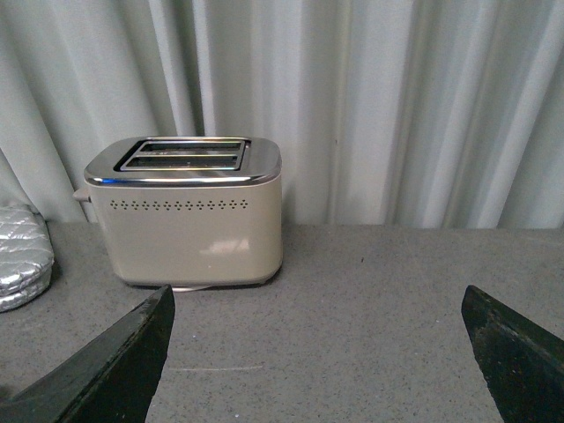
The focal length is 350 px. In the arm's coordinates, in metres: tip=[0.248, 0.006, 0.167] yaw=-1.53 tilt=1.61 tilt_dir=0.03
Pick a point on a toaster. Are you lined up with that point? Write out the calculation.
Toaster: pixel (189, 207)
Going straight down, the gripper lands: below the picture
Offset right in the picture ≈ -0.126 m
Offset up in the picture ≈ 0.308 m
Picture right, in the arm's axes = (cos(yaw), sin(yaw)) = (cos(-1.53), sin(-1.53)) = (0.041, -0.999)
Picture up, in the arm's axes = (-sin(yaw), cos(yaw)) = (0.999, 0.041)
Move = offset right * picture right + offset up * picture up = -0.126 * (0.041, -0.999) + 0.308 * (0.999, 0.041) = (0.303, 0.139) m
New position = tip + move = (0.248, 0.006) + (0.303, 0.139) = (0.551, 0.145) m
Distance to move = sqrt(0.303^2 + 0.139^2) = 0.333 m
Lined up (within 0.02 m)? 0.333 >= 0.02, so no
